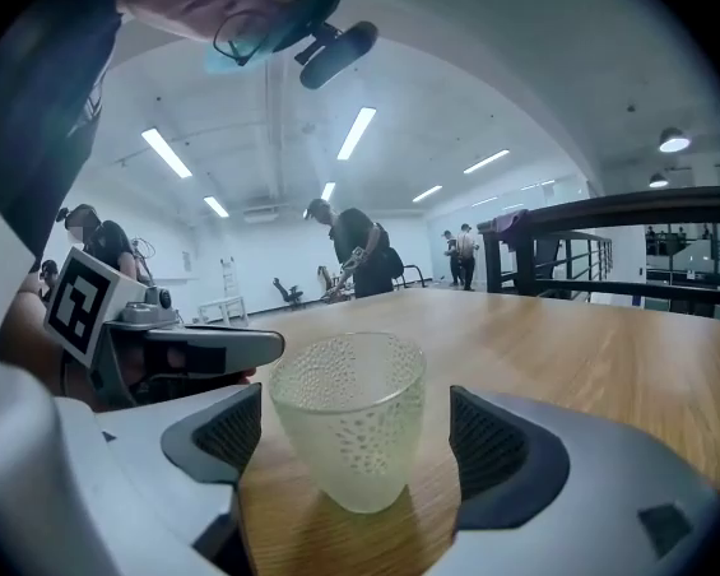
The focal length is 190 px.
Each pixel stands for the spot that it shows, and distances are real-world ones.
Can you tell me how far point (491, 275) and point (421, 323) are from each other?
0.51m

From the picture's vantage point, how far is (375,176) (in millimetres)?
4799

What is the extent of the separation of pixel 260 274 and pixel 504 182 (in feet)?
23.41

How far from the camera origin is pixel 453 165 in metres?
4.59

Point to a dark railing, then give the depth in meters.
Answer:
(525, 263), 0.583 meters

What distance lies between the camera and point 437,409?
0.17m

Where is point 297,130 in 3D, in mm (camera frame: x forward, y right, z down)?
(2678, -1036, -2708)

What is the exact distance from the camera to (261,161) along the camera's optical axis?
124.29 inches

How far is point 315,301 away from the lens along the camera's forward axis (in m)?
5.86

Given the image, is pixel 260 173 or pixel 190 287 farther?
pixel 190 287

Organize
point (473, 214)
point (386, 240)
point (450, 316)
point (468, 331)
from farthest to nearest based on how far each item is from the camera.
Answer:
point (473, 214), point (386, 240), point (450, 316), point (468, 331)

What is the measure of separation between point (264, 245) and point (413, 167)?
474.3 cm

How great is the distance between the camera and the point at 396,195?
5.64m

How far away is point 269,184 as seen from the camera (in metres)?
4.00

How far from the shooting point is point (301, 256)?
222.14 inches

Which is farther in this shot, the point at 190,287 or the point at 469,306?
the point at 190,287

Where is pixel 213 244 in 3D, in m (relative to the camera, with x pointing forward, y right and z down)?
(4.809, -4.354, -1.356)

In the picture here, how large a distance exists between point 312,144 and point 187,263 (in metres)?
4.49
